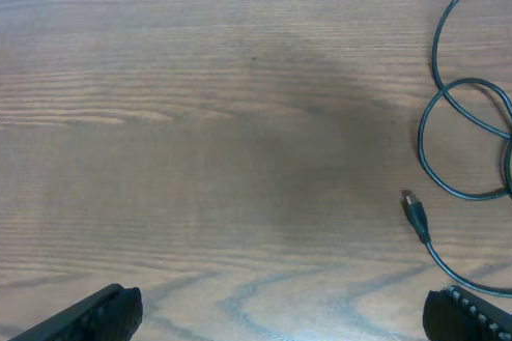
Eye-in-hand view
Left or right of the gripper: the small plug at (413, 206)? -> Right
What is the forward (approach-axis) distance from the jaw tips to the small plug at (413, 206) in m? -> Around 0.237 m
